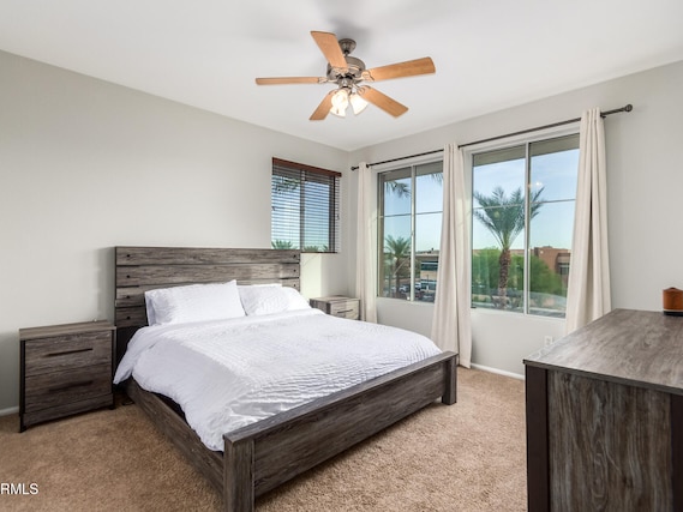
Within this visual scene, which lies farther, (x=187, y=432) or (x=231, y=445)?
(x=187, y=432)

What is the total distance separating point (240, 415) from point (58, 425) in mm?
1780

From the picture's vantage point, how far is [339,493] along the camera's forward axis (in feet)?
6.02

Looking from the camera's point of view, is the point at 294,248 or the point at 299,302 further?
the point at 294,248

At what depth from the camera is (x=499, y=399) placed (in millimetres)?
3009

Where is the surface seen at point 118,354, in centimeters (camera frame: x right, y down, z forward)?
(-198, 87, 313)

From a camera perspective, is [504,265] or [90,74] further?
[504,265]

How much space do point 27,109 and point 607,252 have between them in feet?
15.6

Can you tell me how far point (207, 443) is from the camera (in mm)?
1664

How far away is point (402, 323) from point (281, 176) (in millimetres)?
2388

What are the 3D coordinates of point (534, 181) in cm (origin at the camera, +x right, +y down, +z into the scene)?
(191, -74, 355)

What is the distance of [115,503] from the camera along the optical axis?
1728 mm

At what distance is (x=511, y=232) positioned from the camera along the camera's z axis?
3.71 meters

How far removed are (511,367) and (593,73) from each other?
107 inches

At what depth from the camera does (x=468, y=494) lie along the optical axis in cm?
185

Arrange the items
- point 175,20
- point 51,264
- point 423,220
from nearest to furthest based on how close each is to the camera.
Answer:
point 175,20 < point 51,264 < point 423,220

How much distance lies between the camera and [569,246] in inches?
130

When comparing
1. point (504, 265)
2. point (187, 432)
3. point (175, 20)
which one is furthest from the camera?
point (504, 265)

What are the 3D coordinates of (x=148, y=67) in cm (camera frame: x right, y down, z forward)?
(-156, -152, 286)

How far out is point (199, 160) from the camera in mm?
3644

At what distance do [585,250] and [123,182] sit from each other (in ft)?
13.3

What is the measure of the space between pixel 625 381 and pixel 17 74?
4.04 metres

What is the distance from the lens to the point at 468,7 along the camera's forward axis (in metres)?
2.19
